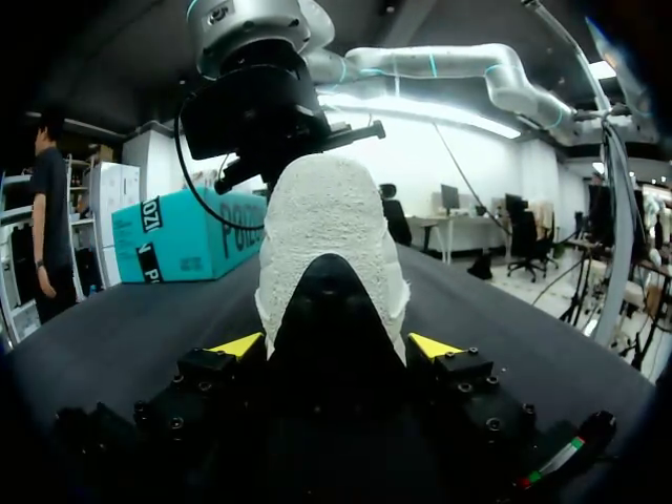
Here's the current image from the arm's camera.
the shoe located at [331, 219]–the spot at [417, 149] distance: 3.7 meters
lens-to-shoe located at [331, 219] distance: 0.1 meters
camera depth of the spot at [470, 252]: 3.6 meters
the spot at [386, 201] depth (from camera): 2.0 meters
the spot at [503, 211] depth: 3.2 meters
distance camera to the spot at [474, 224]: 3.4 meters
